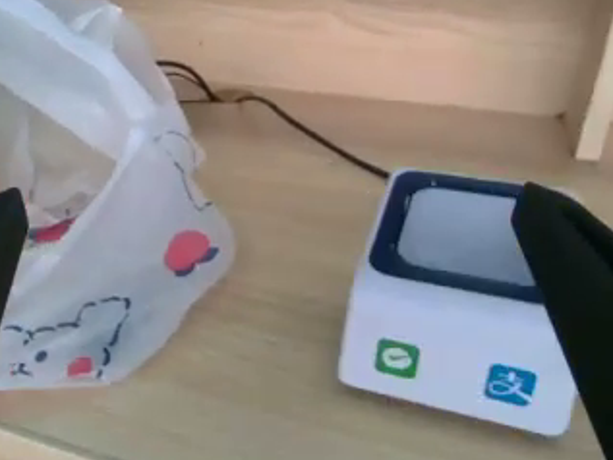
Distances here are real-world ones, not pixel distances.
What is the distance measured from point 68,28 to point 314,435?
289 mm

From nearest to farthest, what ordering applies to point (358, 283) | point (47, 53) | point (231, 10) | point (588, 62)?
point (358, 283), point (47, 53), point (588, 62), point (231, 10)

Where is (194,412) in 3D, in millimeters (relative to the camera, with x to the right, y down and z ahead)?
(-49, 80, 273)

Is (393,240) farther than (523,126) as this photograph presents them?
No

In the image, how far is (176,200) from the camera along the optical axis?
12.84 inches

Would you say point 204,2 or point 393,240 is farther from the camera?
point 204,2

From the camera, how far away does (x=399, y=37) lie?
0.603 m

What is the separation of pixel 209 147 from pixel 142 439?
31.0 centimetres

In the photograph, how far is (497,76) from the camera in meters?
0.597

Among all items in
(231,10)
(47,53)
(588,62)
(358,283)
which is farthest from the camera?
(231,10)

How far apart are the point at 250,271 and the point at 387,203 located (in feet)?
0.318

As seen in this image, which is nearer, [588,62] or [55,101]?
[55,101]

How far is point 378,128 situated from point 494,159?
0.342 feet

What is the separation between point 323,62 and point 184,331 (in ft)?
1.282

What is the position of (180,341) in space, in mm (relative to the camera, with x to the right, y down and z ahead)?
(-63, 55, 311)

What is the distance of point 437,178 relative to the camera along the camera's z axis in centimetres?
33.2

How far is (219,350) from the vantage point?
12.12 inches

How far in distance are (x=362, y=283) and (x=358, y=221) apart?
0.160 metres

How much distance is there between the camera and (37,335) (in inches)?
10.58

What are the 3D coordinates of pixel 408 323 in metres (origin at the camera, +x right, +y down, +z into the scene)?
(0.041, 0.038, 0.267)

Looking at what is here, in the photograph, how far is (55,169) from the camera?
455mm

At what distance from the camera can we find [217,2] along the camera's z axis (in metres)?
0.629

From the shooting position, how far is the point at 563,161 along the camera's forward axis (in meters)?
0.525
